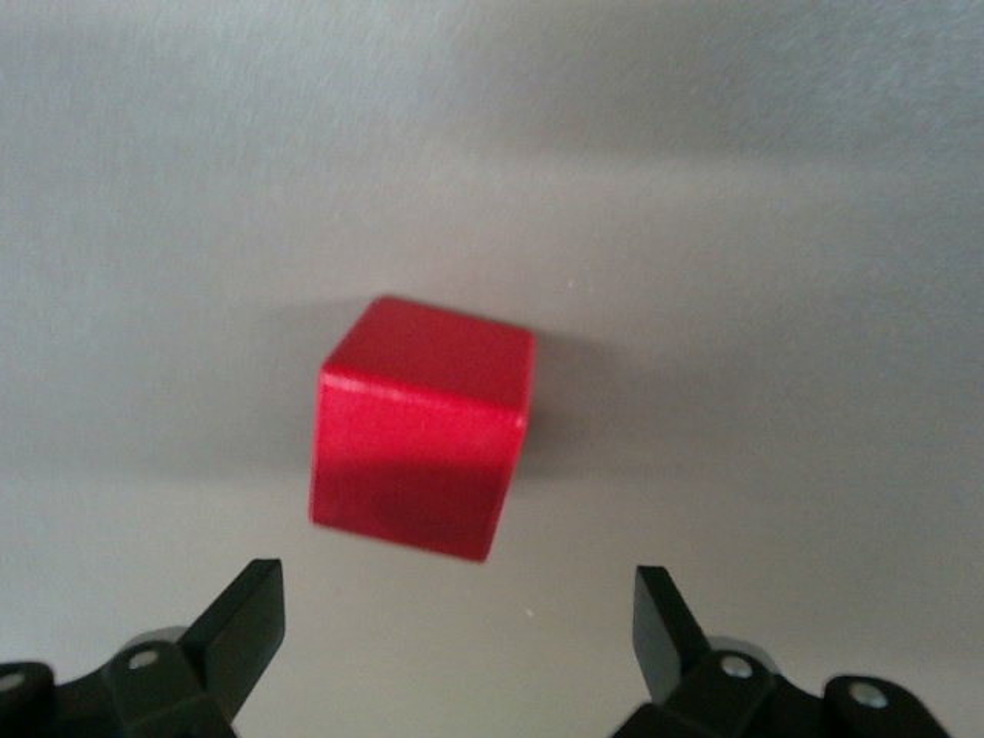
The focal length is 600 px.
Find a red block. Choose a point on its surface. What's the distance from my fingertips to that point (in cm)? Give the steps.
Where the fingertips would meet: at (459, 600), depth: about 16.4 cm
Red block: at (425, 385), depth: about 14.8 cm
Forward = object depth - fingertip depth = 14.8 - 16.4 = -1.6 cm
Right of the fingertips: about -0.7 cm
Down from the fingertips: about -6.0 cm
Straight-line distance = sqrt(forward^2 + right^2 + down^2) = sqrt((-1.6)^2 + (-0.7)^2 + (-6.0)^2) = 6.2 cm
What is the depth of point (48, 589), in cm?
26.6
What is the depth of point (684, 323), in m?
0.179
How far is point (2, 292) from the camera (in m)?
0.196
